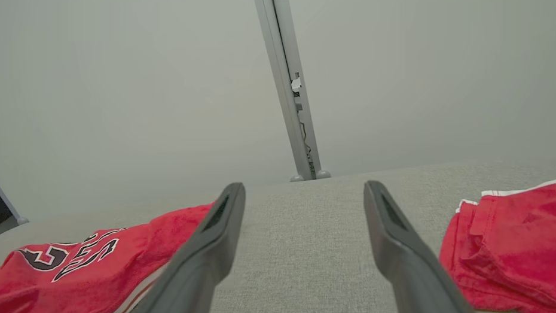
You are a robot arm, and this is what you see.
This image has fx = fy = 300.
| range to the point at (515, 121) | 62.4 cm. |
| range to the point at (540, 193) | 26.8 cm. |
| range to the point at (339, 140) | 73.7 cm. |
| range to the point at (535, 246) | 20.7 cm. |
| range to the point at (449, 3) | 55.5 cm. |
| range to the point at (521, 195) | 28.1 cm. |
